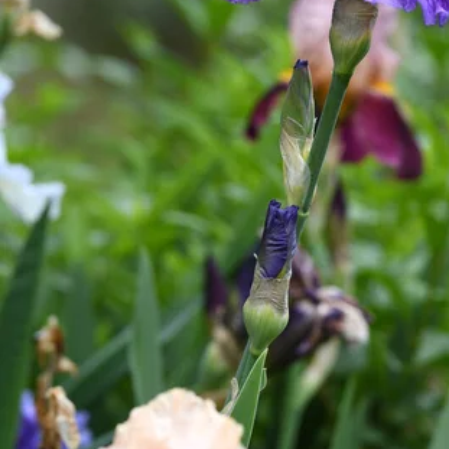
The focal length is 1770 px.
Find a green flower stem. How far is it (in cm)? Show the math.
Pixel: (314, 179)
Edges: (238, 387), (345, 75)
Size in the image = sqrt((345 - 238)^2 + (387 - 75)^2) = 330 px
Actual size ≈ 14.3 cm
Distance = focal length * actual size / size in the image = 1770 * 14.3 / 330 = 76.7 cm
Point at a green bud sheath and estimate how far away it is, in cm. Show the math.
Pixel: (298, 133)
Edges: (293, 204), (301, 61)
Size in the image = sqrt((301 - 293)^2 + (204 - 61)^2) = 143 px
Actual size ≈ 6.3 cm
Distance = focal length * actual size / size in the image = 1770 * 6.3 / 143 = 78.0 cm
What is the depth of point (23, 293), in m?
1.075
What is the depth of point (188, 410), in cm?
71.3
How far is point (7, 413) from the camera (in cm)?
106.6
